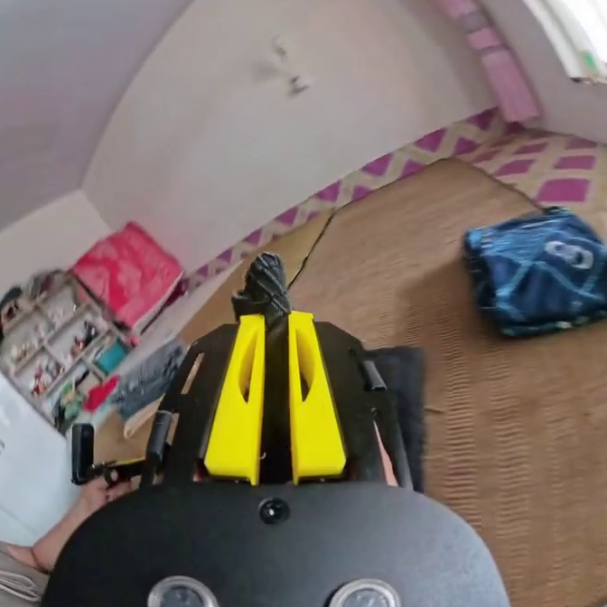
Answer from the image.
<question>For this image, is the surface at (180, 229) less than 740 cm away from the camera?</question>
<answer>Yep.</answer>
<question>Find the depth of the surface at (127, 306). (in centimetres)</question>
<answer>About 378 cm.</answer>
<question>Which lies at a shorter distance from the camera: the surface at (447, 165) or the surface at (383, 174)?</question>
<answer>The nearer one is the surface at (447, 165).</answer>
<question>At what distance from the camera does the surface at (512, 311) appear? (in centimetres)</question>
<answer>54 cm, roughly.</answer>
<question>Give the depth of the surface at (290, 98) relative to the camera. (in centimetres)</question>
<answer>It's about 262 cm away.</answer>
